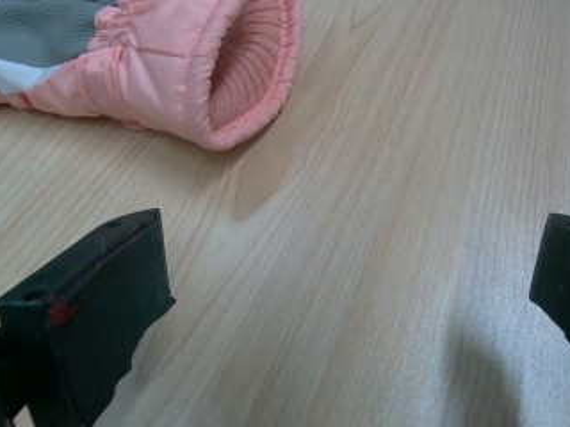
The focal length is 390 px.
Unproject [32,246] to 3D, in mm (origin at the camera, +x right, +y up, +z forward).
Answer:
(-90, -12, 145)

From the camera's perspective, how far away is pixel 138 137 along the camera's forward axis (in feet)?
0.566

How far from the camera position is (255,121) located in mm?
159

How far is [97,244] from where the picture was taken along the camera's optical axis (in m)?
0.074

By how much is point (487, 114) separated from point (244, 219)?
0.364 feet

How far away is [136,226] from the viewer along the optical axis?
3.24 inches

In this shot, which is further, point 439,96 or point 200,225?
point 439,96

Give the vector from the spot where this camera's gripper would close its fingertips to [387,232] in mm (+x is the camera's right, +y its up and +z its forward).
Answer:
(17, 1, 19)

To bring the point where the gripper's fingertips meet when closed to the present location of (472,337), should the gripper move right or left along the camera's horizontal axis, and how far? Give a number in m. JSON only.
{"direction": "right", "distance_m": 0.037}

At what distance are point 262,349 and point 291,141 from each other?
85 mm

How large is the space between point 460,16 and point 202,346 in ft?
0.676

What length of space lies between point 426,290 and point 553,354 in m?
0.038

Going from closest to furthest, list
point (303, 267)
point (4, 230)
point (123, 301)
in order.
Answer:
point (123, 301), point (303, 267), point (4, 230)

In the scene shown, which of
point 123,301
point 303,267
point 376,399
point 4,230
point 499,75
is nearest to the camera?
point 123,301

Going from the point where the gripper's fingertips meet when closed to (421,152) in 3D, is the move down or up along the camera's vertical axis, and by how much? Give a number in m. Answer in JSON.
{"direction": "up", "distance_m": 0.032}

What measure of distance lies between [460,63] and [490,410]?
0.152 m

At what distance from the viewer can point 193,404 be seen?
4.24 inches

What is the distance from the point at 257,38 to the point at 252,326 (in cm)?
12.1

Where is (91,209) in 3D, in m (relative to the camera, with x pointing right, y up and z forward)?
(-0.073, 0.002, 0.152)

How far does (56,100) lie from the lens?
0.170 meters

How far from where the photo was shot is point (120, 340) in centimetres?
7.5

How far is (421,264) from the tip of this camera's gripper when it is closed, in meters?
0.030

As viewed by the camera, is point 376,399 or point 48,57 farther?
point 48,57

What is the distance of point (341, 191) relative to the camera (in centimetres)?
14.3

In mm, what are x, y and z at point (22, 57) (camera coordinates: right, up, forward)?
(-113, 67, 175)

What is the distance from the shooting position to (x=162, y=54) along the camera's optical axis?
0.134 metres

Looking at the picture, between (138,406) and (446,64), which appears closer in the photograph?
(138,406)
